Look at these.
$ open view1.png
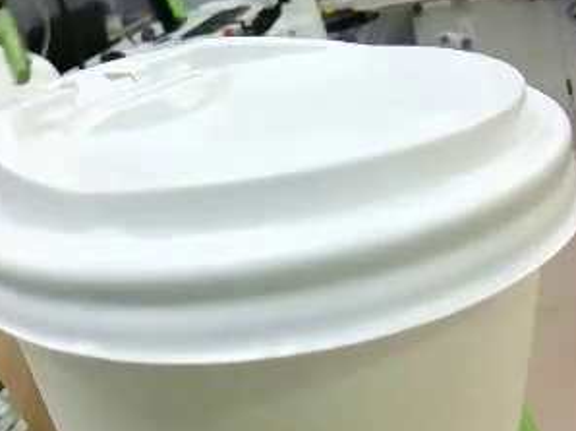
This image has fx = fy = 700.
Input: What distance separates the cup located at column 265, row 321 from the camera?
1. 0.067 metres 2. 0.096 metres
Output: 1. 0.067 metres
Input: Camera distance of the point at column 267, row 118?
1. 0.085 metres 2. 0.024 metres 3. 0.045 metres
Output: 1. 0.085 metres
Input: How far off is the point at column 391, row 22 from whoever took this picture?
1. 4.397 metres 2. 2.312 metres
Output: 2. 2.312 metres
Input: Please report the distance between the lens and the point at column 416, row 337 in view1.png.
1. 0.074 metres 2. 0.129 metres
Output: 1. 0.074 metres
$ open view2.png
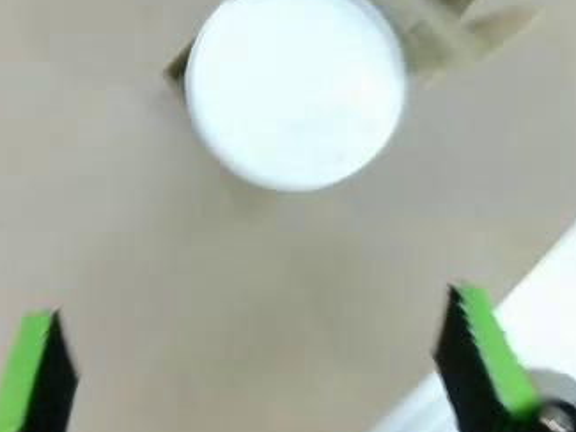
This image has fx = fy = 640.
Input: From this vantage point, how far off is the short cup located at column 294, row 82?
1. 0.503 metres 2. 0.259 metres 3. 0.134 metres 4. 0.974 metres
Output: 2. 0.259 metres
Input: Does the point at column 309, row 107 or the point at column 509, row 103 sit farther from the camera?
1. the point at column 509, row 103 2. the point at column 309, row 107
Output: 1. the point at column 509, row 103
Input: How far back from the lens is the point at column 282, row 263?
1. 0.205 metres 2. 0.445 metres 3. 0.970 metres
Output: 2. 0.445 metres
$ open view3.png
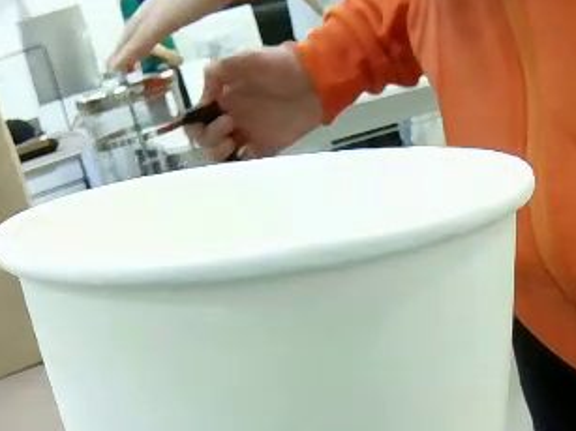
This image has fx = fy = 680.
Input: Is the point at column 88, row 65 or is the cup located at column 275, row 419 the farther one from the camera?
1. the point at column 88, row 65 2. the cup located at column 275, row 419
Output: 1. the point at column 88, row 65
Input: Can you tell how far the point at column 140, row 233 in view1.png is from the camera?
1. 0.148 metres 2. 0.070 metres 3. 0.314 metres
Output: 2. 0.070 metres
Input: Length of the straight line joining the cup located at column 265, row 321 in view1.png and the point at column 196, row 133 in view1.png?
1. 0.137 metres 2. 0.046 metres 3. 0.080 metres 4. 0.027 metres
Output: 4. 0.027 metres
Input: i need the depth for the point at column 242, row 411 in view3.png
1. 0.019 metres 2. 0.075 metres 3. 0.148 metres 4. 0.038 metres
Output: 2. 0.075 metres
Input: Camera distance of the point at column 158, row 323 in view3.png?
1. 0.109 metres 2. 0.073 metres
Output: 2. 0.073 metres
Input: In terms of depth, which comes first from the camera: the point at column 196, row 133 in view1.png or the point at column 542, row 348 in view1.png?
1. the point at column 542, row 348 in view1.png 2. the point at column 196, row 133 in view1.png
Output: 2. the point at column 196, row 133 in view1.png
